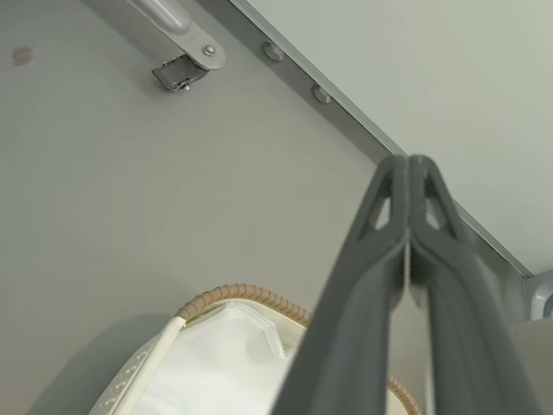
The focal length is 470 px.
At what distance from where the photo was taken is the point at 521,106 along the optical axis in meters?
0.611

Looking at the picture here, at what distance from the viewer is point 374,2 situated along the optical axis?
1.915 feet

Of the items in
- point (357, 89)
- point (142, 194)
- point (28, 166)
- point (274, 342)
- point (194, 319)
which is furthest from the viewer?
point (357, 89)

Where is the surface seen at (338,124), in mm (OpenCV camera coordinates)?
(109, -145, 809)

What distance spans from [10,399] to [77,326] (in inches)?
2.88

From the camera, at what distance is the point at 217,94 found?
2.238ft

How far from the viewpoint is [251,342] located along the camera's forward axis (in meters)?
0.466

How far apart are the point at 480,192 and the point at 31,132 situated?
644mm

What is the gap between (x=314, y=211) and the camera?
0.709m

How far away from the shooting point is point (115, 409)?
0.334 metres

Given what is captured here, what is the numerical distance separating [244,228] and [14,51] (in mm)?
318

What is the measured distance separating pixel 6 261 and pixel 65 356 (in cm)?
10.0

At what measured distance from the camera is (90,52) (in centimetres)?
59.5

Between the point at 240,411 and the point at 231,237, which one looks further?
the point at 231,237

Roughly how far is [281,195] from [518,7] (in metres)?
0.409

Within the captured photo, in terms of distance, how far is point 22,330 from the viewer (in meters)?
0.476

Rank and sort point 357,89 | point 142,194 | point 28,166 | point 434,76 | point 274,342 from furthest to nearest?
point 357,89 > point 434,76 > point 142,194 > point 28,166 > point 274,342

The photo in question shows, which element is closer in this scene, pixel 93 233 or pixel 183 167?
pixel 93 233

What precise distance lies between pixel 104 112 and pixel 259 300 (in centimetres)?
30.2

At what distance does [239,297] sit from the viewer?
0.425 meters

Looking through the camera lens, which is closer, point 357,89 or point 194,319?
point 194,319

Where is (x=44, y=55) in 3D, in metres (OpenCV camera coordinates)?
(-0.252, -0.170, 0.564)

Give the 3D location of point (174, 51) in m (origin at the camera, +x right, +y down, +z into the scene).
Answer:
(-0.137, -0.214, 0.660)
